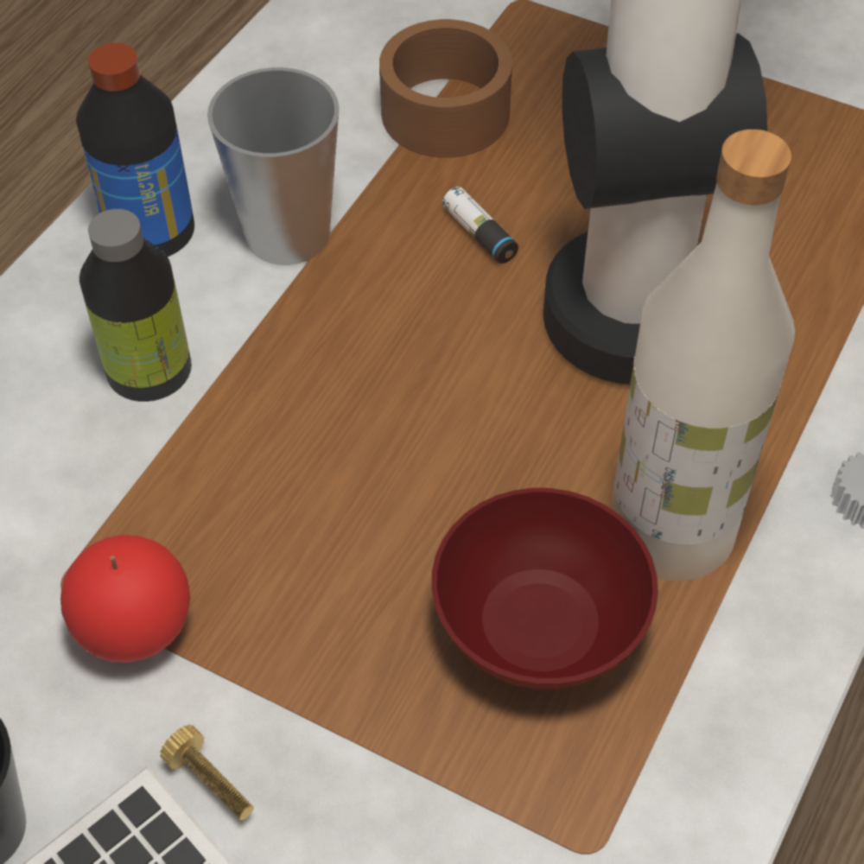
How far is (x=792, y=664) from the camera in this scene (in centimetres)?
85.0

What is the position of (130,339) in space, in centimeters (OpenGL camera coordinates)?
(-18.2, 5.6, -91.2)

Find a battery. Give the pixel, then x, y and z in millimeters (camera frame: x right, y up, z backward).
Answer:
[480, 225], at (33, 141, -1027)

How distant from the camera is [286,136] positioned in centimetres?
101.8

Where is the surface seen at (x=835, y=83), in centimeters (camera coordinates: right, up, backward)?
(30.4, 26.3, -113.9)

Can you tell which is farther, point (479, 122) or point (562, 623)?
point (479, 122)

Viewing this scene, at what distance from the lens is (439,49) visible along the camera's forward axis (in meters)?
1.119

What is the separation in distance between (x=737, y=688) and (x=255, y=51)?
623 mm

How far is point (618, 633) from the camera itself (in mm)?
841

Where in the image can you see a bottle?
(134, 309)

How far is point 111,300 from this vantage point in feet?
2.914

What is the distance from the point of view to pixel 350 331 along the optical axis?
0.994 m

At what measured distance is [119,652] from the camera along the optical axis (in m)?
0.815

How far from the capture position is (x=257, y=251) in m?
1.028

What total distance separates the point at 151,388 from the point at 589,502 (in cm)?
29.1

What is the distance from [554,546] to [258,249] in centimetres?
30.5

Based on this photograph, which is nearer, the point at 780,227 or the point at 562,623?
the point at 562,623

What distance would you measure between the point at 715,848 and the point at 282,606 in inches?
10.83

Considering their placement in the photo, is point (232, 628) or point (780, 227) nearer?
point (232, 628)
